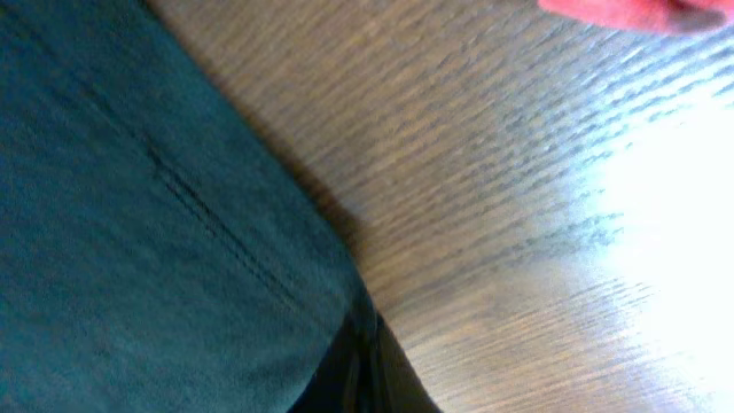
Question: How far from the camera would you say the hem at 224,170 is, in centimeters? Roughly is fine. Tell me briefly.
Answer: It's 8 cm away.

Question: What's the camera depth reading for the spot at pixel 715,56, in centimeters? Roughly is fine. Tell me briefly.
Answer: It's 6 cm away.

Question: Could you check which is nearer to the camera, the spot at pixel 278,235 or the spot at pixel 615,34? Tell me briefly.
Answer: That would be the spot at pixel 615,34.

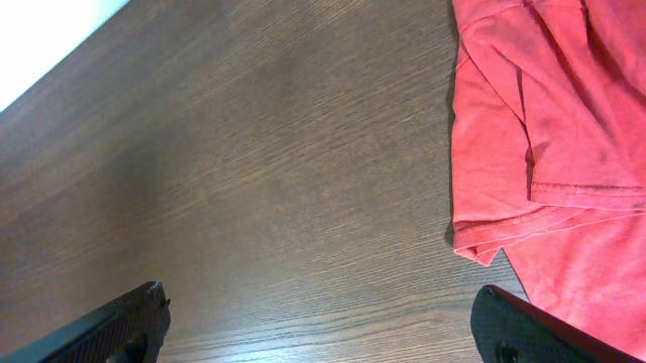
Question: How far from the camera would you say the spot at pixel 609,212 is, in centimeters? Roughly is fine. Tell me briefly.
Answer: It's 23 cm away.

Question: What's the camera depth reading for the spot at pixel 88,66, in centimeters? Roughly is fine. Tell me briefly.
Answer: It's 41 cm away.

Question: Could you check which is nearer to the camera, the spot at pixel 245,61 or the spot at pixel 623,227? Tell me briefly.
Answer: That would be the spot at pixel 623,227.

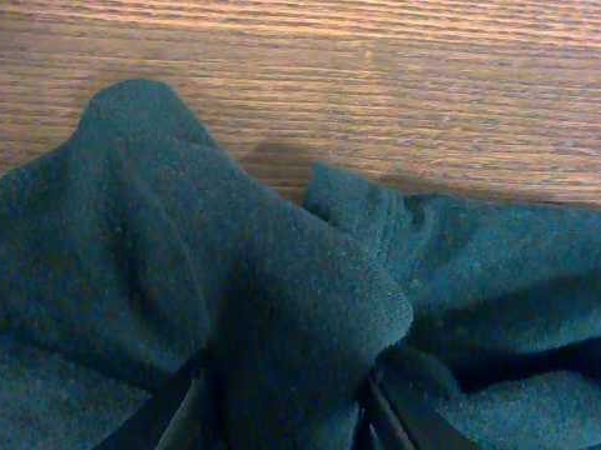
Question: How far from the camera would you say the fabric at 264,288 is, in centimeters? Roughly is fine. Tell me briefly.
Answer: It's 9 cm away.

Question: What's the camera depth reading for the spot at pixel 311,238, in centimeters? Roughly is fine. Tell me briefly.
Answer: It's 9 cm away.

